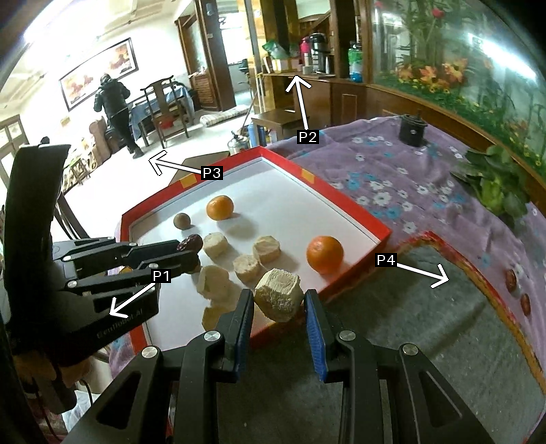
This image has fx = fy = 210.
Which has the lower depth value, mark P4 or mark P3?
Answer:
mark P4
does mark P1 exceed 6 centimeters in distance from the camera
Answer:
yes
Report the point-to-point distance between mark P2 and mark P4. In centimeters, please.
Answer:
163.6 centimeters
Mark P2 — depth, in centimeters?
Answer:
120.1 centimeters
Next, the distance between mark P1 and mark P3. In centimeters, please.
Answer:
282.1 centimeters
